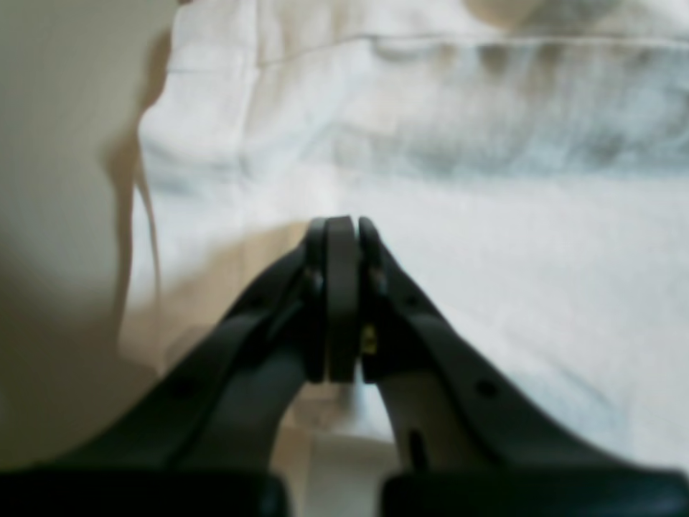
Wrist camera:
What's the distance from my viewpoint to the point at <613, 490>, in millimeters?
39 mm.

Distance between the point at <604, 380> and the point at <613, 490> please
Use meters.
0.111 m.

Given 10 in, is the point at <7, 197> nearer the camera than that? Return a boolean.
True

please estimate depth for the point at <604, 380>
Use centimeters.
13.1 cm.

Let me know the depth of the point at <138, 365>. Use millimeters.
147 mm.

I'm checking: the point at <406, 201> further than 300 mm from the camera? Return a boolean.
False

